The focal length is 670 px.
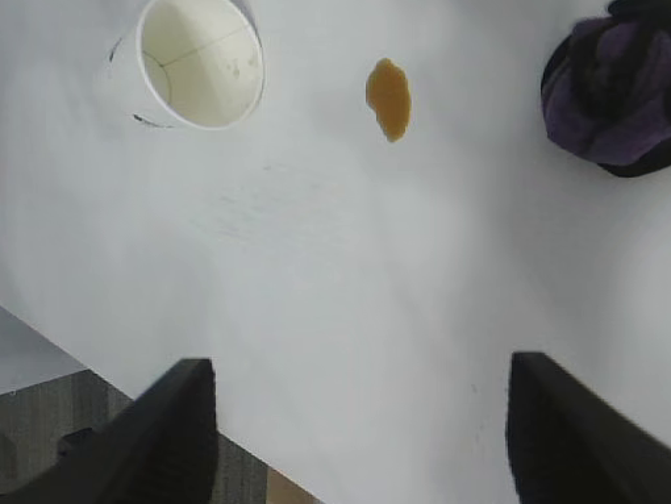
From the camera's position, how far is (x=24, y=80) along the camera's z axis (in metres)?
0.63

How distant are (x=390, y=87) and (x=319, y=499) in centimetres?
26.0

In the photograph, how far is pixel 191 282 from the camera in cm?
49.7

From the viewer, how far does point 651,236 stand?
29.3 centimetres

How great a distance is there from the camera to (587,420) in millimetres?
93

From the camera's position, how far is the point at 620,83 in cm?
25.1

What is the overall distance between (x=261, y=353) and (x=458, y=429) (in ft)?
0.49

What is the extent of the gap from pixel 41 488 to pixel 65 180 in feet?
1.83

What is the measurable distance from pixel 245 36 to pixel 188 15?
1.71 inches

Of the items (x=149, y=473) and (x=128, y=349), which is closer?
(x=149, y=473)

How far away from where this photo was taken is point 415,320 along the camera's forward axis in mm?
376

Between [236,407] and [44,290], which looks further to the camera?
[44,290]

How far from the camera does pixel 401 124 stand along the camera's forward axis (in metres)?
0.37

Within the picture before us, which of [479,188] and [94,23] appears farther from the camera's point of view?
[94,23]

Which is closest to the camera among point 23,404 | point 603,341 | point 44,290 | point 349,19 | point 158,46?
point 603,341

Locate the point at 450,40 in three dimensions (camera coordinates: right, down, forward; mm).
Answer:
(60, -110, 346)

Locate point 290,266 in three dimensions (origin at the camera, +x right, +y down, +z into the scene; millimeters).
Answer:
(-29, 9, 433)

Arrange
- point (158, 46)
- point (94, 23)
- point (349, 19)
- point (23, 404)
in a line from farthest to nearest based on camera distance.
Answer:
point (23, 404), point (94, 23), point (158, 46), point (349, 19)

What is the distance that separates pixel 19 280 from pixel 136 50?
1.208 ft

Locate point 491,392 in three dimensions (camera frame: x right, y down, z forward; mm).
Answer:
(81, 73, 350)

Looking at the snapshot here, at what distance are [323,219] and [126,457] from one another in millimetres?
330

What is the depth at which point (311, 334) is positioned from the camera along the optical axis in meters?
0.43

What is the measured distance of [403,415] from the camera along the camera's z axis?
15.21 inches
